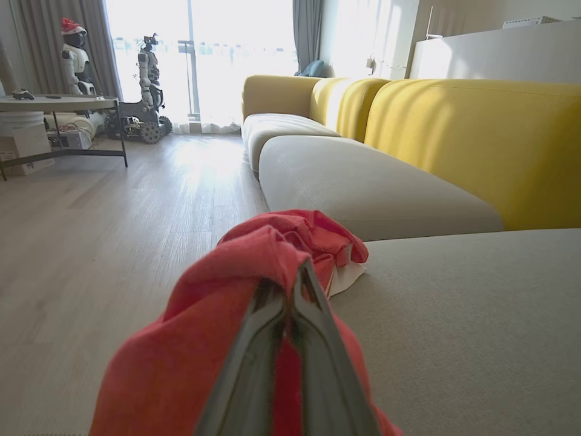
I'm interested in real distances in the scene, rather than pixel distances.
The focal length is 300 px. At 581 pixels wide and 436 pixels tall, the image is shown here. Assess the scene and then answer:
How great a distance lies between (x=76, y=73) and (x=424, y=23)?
9.782 ft

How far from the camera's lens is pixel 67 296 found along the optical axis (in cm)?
92.3

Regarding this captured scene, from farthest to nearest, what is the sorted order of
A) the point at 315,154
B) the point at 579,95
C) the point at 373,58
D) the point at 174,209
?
the point at 373,58 > the point at 174,209 > the point at 315,154 > the point at 579,95

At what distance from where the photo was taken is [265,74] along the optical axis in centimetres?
279.9

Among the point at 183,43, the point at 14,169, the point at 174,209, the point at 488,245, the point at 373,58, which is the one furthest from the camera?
the point at 183,43

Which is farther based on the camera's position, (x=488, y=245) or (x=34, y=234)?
(x=34, y=234)

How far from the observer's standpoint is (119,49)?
329.0 centimetres

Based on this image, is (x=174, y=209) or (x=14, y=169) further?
(x=14, y=169)

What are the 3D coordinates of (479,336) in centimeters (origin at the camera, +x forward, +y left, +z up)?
(34.3, -21.4, -13.5)

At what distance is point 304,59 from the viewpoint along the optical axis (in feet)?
12.133

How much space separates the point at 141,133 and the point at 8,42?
133.9cm

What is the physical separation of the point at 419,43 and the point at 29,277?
2.249 meters

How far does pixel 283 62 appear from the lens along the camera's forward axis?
3.718 meters

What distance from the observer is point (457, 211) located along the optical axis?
0.790 metres

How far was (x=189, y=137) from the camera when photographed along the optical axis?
11.449 ft

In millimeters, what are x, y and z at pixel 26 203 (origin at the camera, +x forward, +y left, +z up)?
(1559, 1412, 79)

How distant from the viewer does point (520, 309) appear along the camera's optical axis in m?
0.390

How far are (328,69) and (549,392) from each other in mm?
3531

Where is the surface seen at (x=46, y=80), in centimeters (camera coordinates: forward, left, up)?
(297.4, 249.3, 140.5)

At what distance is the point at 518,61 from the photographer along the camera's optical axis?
118.3 cm

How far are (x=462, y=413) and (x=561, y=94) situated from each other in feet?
2.866

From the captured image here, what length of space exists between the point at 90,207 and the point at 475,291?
68.41 inches

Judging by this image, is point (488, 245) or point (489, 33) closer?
point (488, 245)
